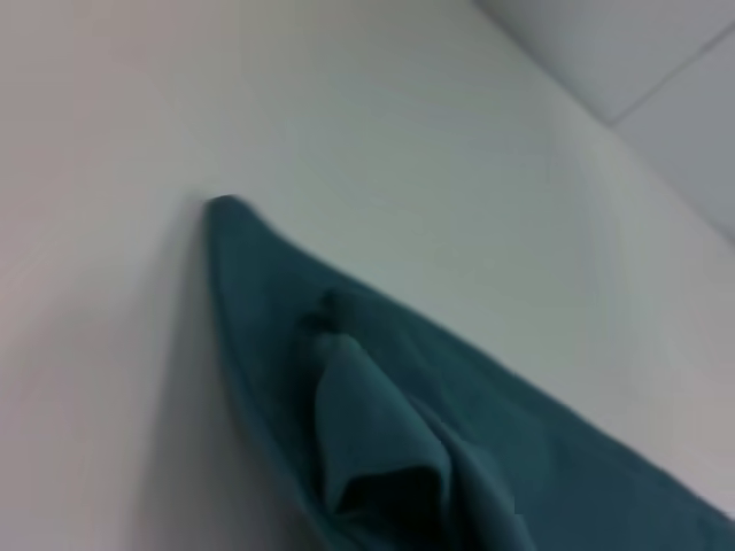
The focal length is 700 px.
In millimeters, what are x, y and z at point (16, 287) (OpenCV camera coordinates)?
(-110, 2, 226)

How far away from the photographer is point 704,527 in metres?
0.474

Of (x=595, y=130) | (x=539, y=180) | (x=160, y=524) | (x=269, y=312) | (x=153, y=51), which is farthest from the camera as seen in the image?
(x=595, y=130)

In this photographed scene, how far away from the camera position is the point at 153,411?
234 millimetres

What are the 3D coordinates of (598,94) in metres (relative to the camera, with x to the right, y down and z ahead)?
(0.326, -0.254, 0.964)

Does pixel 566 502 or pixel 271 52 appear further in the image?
pixel 271 52

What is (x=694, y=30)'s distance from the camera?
0.900 m

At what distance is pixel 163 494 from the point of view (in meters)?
0.220

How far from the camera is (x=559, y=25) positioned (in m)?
0.896

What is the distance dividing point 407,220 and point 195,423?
0.229m

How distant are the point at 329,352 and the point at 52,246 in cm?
11.9

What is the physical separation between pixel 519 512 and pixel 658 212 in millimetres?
712

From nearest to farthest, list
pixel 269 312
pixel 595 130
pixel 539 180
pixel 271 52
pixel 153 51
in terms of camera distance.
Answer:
pixel 269 312
pixel 153 51
pixel 271 52
pixel 539 180
pixel 595 130

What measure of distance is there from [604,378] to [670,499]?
3.55 inches

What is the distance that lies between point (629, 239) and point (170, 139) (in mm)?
592

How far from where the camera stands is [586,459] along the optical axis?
16.36 inches

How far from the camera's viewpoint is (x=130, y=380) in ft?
0.771

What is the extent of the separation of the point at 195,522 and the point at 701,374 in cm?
58.3

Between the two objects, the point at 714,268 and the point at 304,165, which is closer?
the point at 304,165

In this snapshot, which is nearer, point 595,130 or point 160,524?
point 160,524

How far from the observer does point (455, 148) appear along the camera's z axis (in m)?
0.568

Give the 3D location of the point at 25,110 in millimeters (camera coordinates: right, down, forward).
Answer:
(-129, -65, 272)

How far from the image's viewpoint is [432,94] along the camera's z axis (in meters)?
0.603
